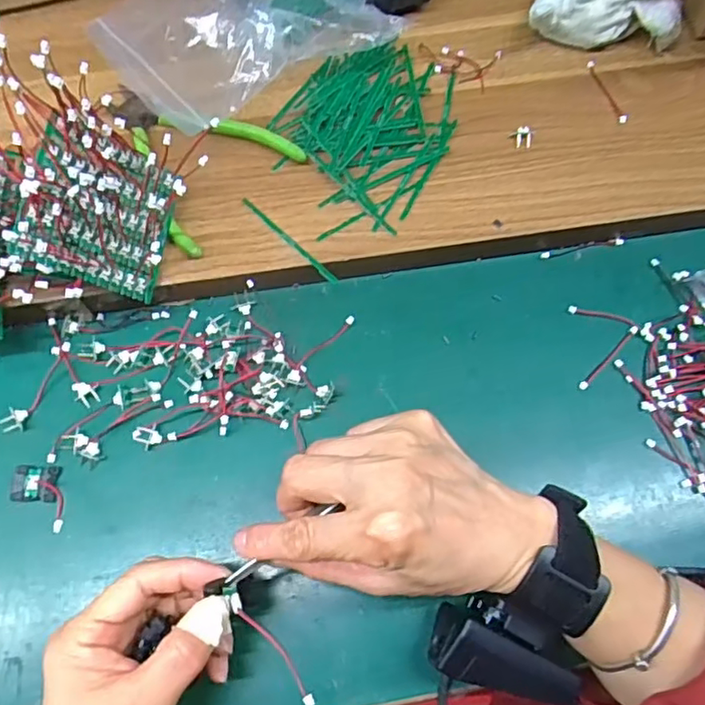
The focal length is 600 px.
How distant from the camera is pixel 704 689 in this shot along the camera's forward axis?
0.923 ft

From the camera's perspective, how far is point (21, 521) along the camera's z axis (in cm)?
35.2

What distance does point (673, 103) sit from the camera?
0.428m

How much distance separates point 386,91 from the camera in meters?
0.431

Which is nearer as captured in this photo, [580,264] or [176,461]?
[176,461]

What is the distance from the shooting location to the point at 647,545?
353 millimetres

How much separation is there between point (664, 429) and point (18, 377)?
408 mm

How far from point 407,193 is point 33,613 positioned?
1.111 ft

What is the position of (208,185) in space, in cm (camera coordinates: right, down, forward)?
(-9.7, -11.3, 40.8)

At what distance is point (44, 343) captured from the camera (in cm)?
39.1

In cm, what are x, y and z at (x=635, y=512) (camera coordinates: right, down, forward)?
(16.9, 9.5, 36.1)

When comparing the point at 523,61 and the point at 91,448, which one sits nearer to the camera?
the point at 91,448

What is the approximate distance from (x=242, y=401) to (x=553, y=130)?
0.924 ft

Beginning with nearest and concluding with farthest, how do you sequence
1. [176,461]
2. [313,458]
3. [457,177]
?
[313,458] → [176,461] → [457,177]

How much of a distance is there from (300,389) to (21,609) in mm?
199

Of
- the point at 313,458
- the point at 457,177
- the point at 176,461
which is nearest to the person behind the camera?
the point at 313,458

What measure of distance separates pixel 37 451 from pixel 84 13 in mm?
336

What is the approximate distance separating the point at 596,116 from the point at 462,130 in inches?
3.76

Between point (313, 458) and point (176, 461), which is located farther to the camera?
point (176, 461)

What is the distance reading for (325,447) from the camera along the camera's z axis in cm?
28.8

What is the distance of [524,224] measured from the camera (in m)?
0.396

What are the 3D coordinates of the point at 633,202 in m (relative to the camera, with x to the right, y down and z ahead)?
(0.189, -0.100, 0.406)

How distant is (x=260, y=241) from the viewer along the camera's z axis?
395mm
